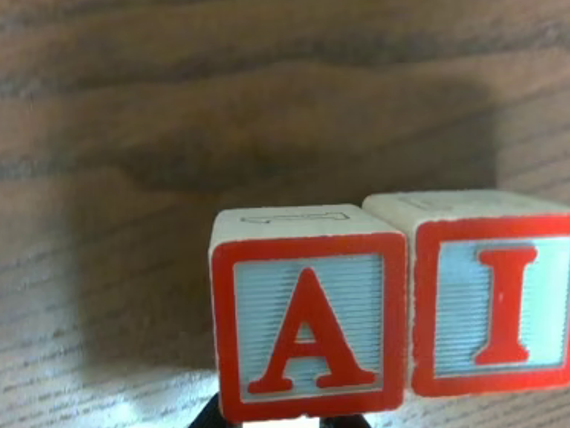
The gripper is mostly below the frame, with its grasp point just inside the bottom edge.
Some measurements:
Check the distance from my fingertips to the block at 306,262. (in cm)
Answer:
About 4.0 cm
